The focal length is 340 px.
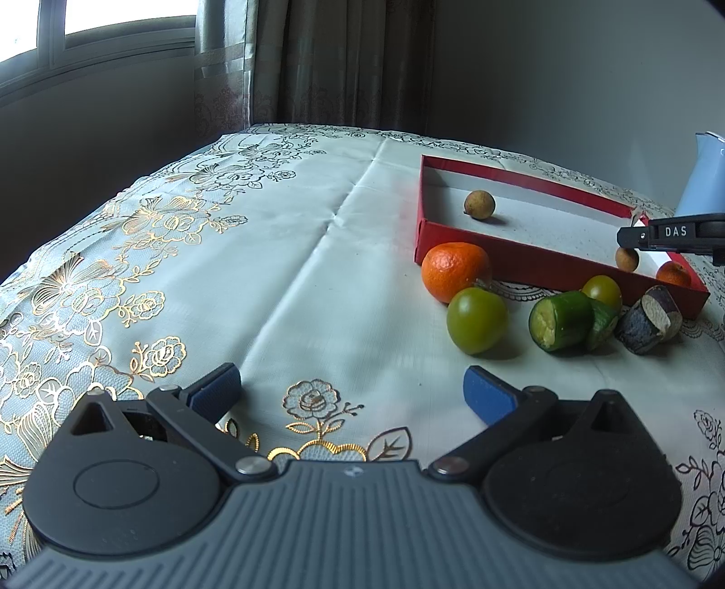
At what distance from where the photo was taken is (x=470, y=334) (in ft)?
0.540

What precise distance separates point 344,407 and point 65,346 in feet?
0.559

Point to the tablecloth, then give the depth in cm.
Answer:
(281, 272), 22.4 cm

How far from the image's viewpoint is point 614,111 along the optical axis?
0.770 metres

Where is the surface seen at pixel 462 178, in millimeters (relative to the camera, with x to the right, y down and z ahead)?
(129, -128, 368)

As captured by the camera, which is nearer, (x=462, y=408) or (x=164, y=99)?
(x=462, y=408)

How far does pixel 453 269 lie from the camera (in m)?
0.189

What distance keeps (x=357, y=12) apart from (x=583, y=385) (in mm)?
978

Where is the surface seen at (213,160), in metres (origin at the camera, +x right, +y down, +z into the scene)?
(-0.200, -0.181, 0.430)

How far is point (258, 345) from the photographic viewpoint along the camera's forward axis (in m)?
0.170

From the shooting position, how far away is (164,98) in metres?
0.615

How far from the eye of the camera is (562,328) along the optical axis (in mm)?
162

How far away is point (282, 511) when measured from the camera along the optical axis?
0.157 ft

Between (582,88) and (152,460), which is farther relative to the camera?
(582,88)

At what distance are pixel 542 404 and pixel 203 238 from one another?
0.844ft

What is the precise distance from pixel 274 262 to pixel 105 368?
5.28 inches

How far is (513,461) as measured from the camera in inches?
2.24

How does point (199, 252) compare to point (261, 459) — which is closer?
point (261, 459)
